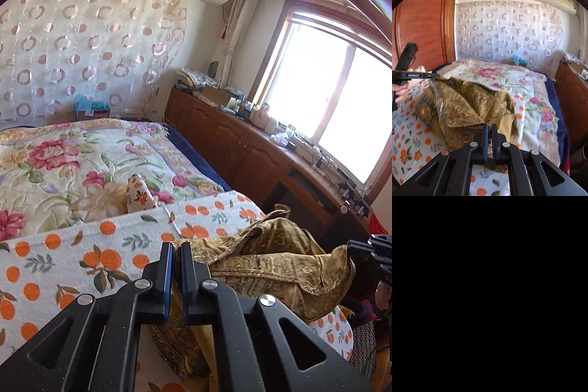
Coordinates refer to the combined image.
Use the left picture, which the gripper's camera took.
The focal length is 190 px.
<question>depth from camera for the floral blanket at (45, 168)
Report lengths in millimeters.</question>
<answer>That's 551 mm.</answer>
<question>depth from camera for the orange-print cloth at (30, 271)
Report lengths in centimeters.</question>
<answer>Maybe 12.2 cm.</answer>
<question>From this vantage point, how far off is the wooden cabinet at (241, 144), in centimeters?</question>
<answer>140.4 cm.</answer>
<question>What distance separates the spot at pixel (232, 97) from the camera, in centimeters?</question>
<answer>149.7 cm.</answer>
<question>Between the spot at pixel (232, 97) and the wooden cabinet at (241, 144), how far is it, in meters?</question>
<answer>I'd say 0.490 m.</answer>
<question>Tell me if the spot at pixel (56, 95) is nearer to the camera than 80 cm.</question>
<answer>no</answer>
